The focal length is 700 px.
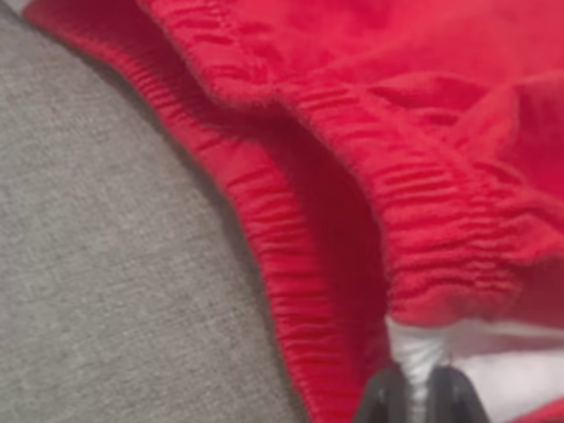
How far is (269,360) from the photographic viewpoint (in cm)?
13.8

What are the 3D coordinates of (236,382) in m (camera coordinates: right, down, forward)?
(-0.009, 0.032, 0.134)

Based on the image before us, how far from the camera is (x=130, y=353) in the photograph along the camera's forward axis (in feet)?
0.449

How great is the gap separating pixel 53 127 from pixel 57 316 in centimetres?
5.4

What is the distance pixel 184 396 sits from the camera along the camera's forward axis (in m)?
0.132

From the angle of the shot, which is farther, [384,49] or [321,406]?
[384,49]

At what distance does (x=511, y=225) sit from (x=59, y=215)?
0.095 meters

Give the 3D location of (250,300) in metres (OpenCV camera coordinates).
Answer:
(-0.006, 0.018, 0.147)

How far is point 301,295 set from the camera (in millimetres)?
139

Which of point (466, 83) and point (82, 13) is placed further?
point (82, 13)

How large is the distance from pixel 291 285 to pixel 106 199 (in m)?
0.048

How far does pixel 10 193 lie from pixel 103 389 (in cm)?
5.2

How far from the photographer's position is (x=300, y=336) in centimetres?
13.4

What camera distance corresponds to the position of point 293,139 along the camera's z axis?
16.0cm

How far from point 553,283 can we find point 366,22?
0.375 feet

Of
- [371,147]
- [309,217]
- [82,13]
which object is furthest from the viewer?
[82,13]

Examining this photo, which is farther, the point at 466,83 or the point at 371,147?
the point at 466,83

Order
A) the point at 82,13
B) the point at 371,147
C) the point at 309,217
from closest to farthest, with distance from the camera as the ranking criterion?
the point at 371,147, the point at 309,217, the point at 82,13

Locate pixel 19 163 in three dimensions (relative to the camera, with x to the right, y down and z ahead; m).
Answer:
(-0.055, -0.009, 0.169)

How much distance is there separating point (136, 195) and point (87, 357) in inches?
1.64

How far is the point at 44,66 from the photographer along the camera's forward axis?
0.195m

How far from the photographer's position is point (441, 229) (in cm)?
11.0

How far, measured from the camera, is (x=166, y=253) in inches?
6.05
